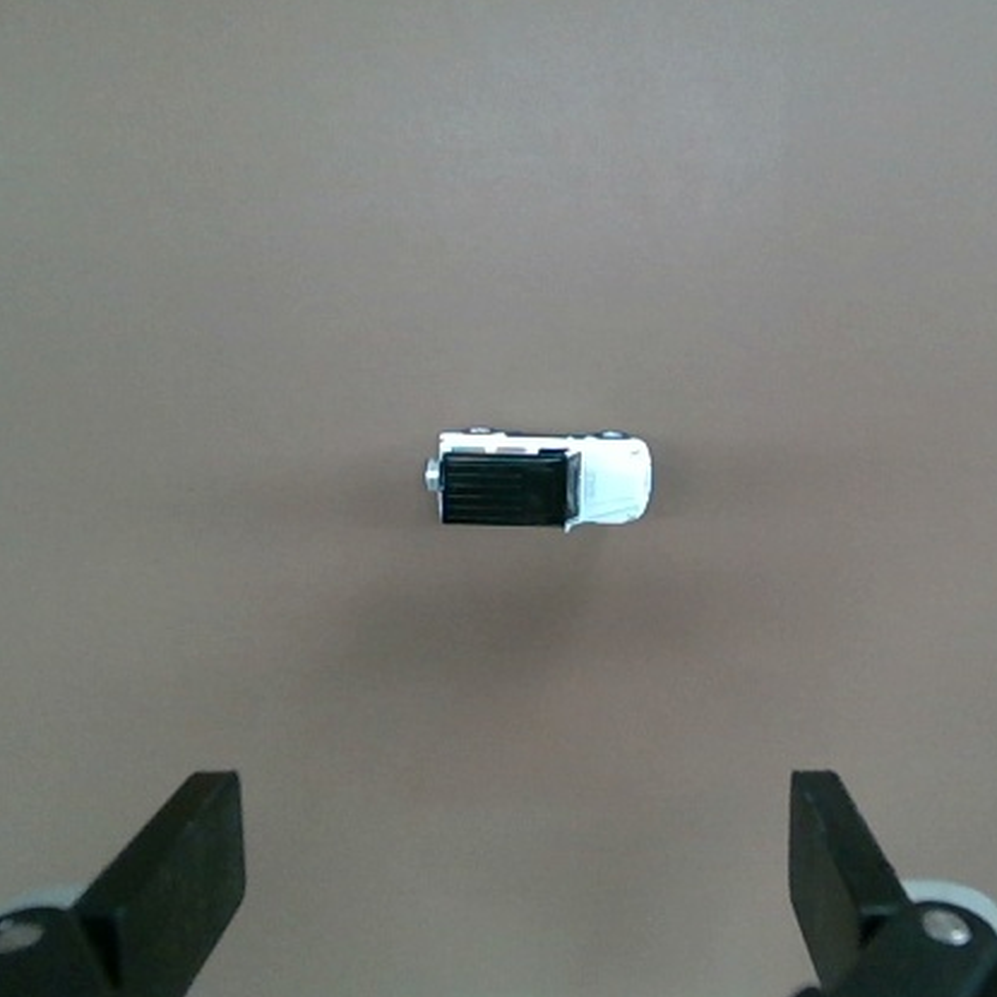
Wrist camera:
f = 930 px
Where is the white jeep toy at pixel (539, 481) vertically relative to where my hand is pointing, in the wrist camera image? up by 0.006 m
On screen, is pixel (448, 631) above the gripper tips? yes
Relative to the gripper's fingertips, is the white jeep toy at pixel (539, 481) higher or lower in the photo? higher
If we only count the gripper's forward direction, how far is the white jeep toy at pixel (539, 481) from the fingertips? about 0.365 m
